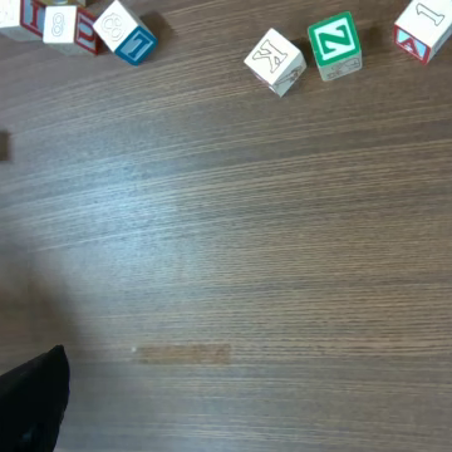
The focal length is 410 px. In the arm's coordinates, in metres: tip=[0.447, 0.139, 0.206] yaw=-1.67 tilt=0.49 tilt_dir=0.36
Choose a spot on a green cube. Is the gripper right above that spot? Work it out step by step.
Green cube: at (334, 33)
Going straight down, the gripper lands at: (331, 275)
Error right in the picture ~ 0.004 m
Error up in the picture ~ 0.164 m
Picture right, in the arm's axes = (cos(yaw), sin(yaw)) = (cos(-1.67), sin(-1.67)) = (-0.099, -0.995)
Picture up, in the arm's axes = (-sin(yaw), cos(yaw)) = (0.995, -0.099)
Move = error right * picture right + error up * picture up = 0.004 * (-0.099, -0.995) + 0.164 * (0.995, -0.099) = (0.163, -0.020) m
New position = tip + move = (0.447, 0.139) + (0.163, -0.020) = (0.610, 0.119) m
Distance to move = sqrt(0.163**2 + (-0.020)**2) = 0.164 m
Lined up (within 0.02 m)? 0.164 >= 0.02, so no
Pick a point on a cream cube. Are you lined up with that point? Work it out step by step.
Cream cube: at (275, 60)
Going straight down, the gripper lands at: (331, 275)
Error right in the picture ~ -0.037 m
Error up in the picture ~ 0.150 m
Picture right, in the arm's axes = (cos(yaw), sin(yaw)) = (cos(-1.67), sin(-1.67)) = (-0.099, -0.995)
Picture up, in the arm's axes = (-sin(yaw), cos(yaw)) = (0.995, -0.099)
Move = error right * picture right + error up * picture up = -0.037 * (-0.099, -0.995) + 0.150 * (0.995, -0.099) = (0.153, 0.022) m
New position = tip + move = (0.447, 0.139) + (0.153, 0.022) = (0.600, 0.161) m
Distance to move = sqrt(0.153**2 + 0.022**2) = 0.155 m
Lined up (within 0.02 m)? 0.155 >= 0.02, so no
